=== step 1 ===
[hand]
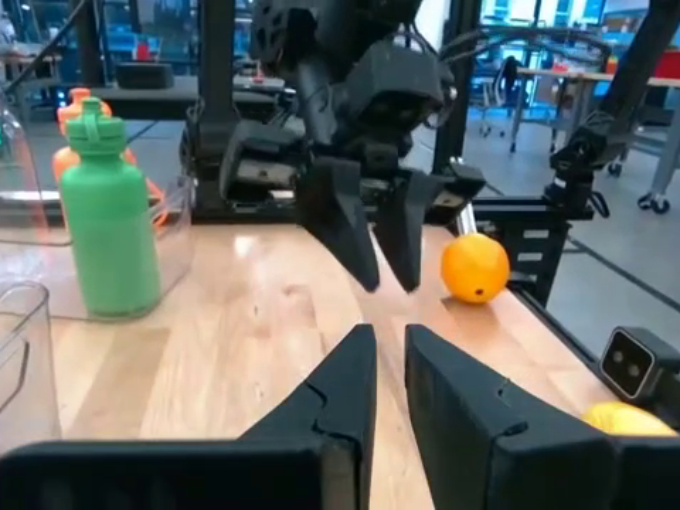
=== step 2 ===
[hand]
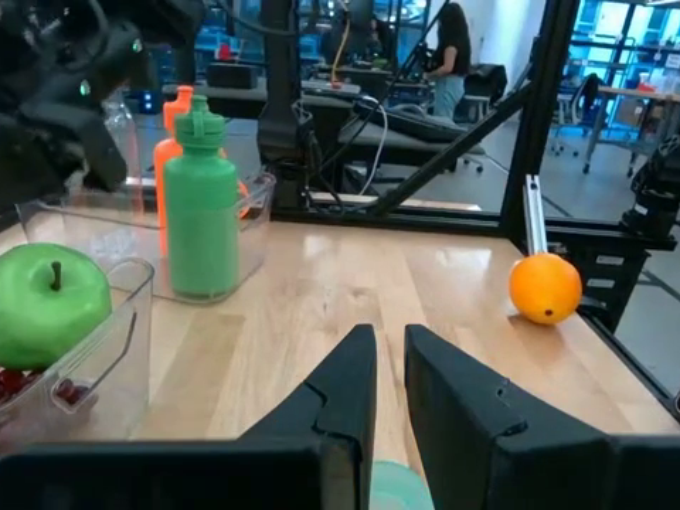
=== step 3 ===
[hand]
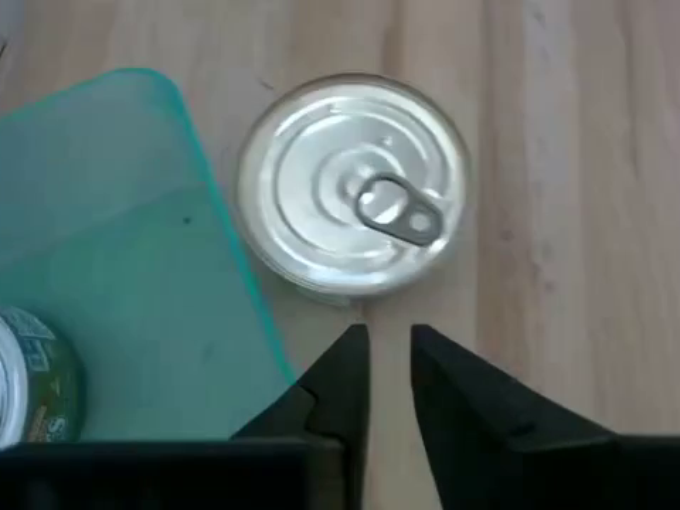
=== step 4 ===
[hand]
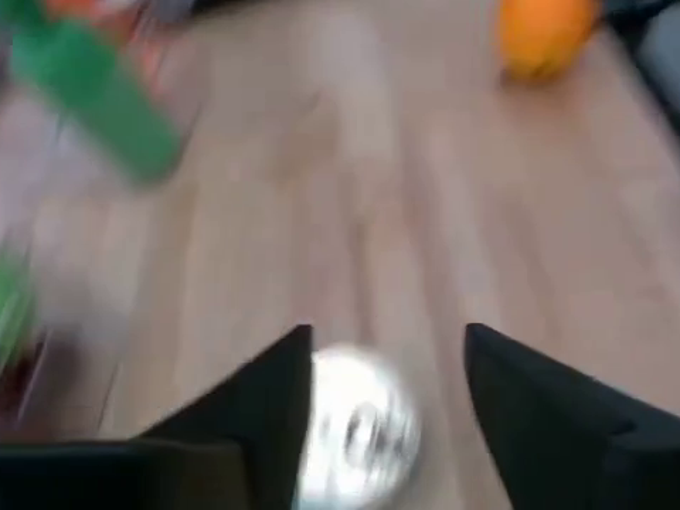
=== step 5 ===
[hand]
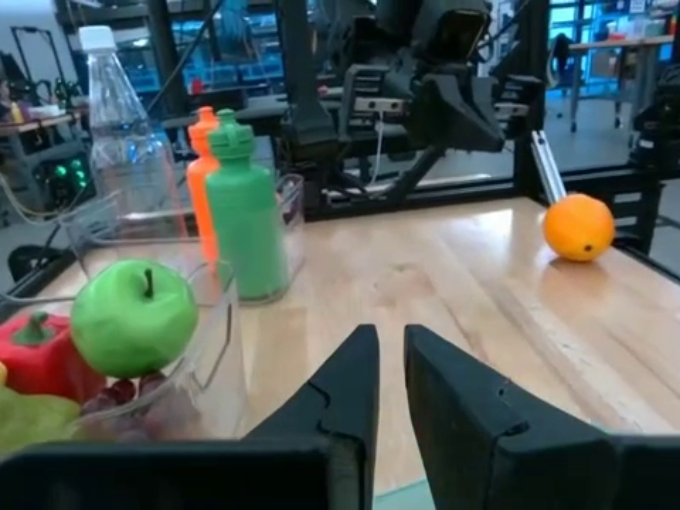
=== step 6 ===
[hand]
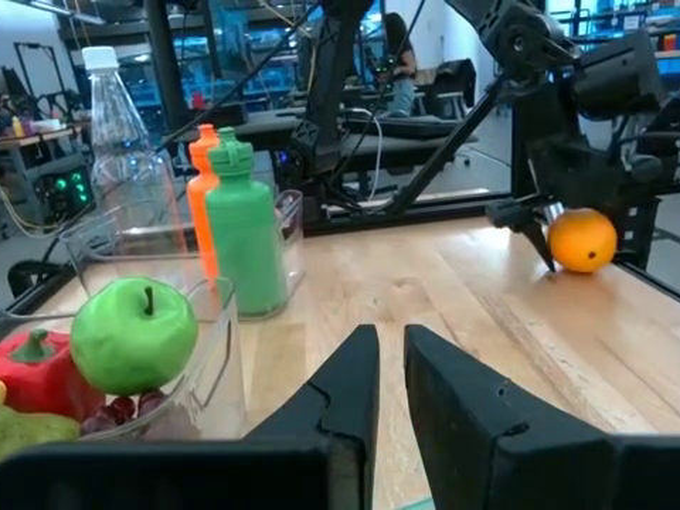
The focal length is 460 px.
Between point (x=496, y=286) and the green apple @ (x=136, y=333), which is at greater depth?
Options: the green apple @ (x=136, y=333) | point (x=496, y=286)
point (x=496, y=286)
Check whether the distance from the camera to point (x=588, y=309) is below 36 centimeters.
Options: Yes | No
No
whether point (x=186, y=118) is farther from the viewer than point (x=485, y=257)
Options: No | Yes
Yes
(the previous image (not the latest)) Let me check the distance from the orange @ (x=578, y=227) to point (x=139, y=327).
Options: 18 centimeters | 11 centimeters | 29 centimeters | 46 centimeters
46 centimeters
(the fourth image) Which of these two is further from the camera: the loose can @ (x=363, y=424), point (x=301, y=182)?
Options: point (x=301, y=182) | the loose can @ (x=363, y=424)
point (x=301, y=182)
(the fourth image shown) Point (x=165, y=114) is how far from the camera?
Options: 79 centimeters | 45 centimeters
45 centimeters
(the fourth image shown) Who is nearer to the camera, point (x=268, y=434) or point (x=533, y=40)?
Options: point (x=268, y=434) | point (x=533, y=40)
point (x=268, y=434)
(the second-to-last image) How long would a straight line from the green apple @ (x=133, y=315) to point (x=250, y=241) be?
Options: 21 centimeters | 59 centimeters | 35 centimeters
21 centimeters
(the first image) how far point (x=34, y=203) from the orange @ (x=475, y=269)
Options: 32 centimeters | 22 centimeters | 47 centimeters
47 centimeters
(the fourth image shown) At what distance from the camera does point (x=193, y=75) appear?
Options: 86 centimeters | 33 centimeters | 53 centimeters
53 centimeters
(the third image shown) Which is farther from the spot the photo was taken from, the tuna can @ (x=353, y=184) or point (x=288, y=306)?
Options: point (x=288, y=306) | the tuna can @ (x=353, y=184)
point (x=288, y=306)
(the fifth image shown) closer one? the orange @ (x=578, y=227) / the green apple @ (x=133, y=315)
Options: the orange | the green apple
the green apple
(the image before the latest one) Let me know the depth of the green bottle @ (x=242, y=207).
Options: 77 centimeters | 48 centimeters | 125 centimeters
48 centimeters
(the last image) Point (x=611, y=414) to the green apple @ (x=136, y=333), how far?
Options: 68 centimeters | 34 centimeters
34 centimeters
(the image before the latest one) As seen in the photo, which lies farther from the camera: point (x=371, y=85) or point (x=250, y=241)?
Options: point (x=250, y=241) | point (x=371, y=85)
point (x=250, y=241)
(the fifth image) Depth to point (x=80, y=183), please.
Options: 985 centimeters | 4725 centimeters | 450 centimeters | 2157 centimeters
450 centimeters
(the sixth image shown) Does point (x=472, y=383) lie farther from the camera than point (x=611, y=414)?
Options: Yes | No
No
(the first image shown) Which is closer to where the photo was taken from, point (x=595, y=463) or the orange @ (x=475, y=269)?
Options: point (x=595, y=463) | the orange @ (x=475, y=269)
point (x=595, y=463)
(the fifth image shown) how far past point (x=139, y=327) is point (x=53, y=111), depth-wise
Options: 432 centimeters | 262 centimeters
432 centimeters
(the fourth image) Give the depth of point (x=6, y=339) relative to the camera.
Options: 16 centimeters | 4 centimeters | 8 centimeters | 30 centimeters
30 centimeters
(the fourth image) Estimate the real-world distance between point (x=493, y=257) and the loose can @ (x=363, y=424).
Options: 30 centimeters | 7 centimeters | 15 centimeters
15 centimeters
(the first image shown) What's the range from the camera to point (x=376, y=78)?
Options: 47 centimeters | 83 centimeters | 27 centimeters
27 centimeters
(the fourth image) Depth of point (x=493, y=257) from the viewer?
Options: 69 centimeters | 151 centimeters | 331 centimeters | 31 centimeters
31 centimeters
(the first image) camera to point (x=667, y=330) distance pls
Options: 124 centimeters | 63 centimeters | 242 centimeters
242 centimeters
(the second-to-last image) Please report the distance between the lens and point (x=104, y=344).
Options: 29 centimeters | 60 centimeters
29 centimeters
